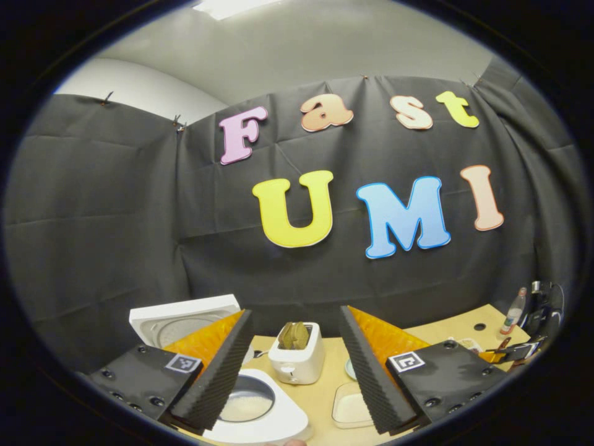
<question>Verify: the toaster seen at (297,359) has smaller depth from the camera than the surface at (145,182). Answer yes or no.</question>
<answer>Yes.</answer>
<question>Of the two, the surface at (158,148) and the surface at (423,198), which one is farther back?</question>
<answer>The surface at (158,148).</answer>
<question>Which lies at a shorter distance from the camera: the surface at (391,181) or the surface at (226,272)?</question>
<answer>The surface at (391,181).</answer>
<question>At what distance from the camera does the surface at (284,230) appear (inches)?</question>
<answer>33.3 in.</answer>
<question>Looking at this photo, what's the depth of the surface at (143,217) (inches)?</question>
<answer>31.7 in.</answer>
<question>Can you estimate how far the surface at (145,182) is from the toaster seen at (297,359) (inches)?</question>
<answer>45.7 in.</answer>
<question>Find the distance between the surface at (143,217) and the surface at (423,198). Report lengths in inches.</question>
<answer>51.3 in.</answer>
